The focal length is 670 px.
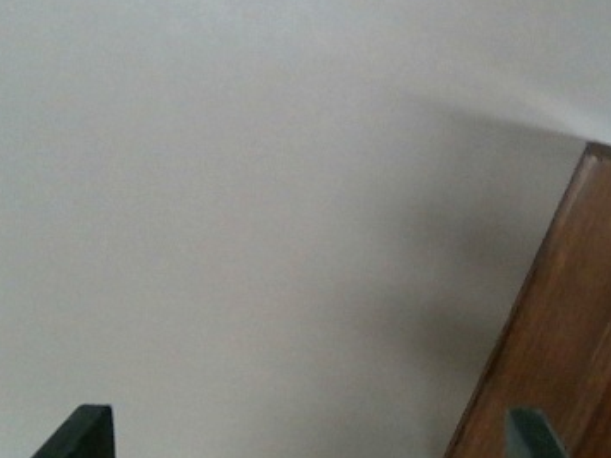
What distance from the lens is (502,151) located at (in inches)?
22.31

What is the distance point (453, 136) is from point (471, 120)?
0.065 ft

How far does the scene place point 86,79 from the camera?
0.591 meters

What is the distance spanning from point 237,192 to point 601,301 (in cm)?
31.7

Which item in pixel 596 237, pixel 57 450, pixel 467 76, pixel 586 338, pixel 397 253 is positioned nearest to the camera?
pixel 57 450

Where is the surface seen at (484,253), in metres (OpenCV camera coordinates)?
(0.160, 0.021, 0.587)

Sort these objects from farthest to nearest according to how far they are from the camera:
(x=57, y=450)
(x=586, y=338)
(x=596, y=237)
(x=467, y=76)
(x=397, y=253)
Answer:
(x=397, y=253) → (x=467, y=76) → (x=596, y=237) → (x=586, y=338) → (x=57, y=450)

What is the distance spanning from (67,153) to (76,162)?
1.1 cm

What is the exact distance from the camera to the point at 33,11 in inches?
22.96

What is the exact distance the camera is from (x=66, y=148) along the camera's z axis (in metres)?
0.606

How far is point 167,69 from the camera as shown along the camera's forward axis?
582mm

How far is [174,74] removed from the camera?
58.2 centimetres

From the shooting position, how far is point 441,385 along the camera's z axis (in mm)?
616

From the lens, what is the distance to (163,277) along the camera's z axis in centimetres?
62.2

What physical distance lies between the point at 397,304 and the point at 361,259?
53 millimetres

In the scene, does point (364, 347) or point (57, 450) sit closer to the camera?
point (57, 450)

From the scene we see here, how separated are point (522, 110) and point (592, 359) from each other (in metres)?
0.237

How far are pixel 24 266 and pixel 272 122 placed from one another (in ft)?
0.877

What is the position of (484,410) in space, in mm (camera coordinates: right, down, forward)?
(155, 156, 572)

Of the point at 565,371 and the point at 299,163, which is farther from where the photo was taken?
the point at 299,163

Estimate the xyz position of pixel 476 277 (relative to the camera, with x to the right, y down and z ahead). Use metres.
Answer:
(0.154, 0.043, 0.592)

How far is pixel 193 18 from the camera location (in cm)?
57.1

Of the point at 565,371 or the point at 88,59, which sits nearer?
the point at 565,371
